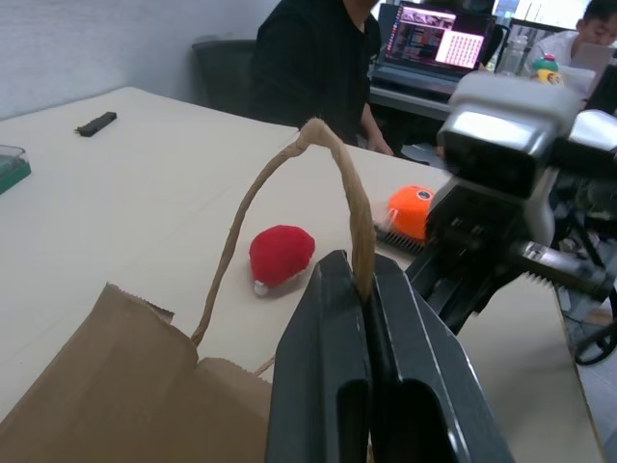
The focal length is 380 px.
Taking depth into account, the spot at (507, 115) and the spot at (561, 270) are 2.8 inches apart.
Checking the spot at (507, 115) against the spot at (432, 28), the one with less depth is the spot at (507, 115).
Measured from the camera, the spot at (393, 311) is 2.6 inches away.
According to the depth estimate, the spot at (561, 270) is 6.4 inches from the camera.
